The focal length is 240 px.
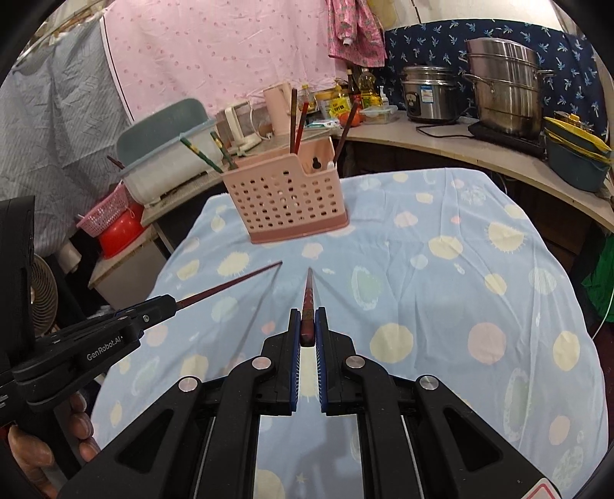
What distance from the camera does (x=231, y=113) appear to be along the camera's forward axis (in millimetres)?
782

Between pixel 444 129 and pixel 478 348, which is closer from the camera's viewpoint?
pixel 478 348

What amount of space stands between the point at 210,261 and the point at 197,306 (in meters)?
0.111

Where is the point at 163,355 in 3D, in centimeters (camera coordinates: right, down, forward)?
(-20.8, 13.9, 27.4)

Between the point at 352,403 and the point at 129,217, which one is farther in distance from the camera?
the point at 129,217

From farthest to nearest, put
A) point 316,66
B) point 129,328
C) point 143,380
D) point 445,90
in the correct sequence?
point 316,66 → point 445,90 → point 143,380 → point 129,328

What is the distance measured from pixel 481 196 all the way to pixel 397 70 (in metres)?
1.129

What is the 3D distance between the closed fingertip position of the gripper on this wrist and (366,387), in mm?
68

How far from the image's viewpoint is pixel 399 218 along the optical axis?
0.373 m

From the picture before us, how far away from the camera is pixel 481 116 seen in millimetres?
526

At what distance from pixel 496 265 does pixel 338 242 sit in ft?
0.783

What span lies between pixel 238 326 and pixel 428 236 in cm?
29.4

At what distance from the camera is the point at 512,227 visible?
0.878ft

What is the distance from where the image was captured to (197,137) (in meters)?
0.669

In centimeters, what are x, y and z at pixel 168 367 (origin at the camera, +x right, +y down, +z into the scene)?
(-19.0, 14.8, 25.7)

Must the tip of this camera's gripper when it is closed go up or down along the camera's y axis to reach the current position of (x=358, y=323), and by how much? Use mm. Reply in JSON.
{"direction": "down", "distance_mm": 35}

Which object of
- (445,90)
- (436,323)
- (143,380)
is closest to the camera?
(436,323)

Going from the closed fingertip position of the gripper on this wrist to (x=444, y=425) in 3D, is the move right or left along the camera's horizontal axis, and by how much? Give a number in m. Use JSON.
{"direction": "right", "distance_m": 0.034}

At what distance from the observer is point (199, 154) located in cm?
32.3

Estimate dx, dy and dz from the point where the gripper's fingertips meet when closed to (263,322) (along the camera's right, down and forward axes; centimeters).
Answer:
(-5.8, 4.4, 16.0)

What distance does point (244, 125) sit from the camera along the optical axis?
86.7 cm

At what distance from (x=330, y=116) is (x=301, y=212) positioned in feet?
2.967

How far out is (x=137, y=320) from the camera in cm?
11.8

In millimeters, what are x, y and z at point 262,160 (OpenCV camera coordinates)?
(-81, -171, 386)

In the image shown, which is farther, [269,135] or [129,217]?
[269,135]

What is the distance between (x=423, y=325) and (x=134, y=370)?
39.8 centimetres

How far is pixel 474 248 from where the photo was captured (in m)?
0.272
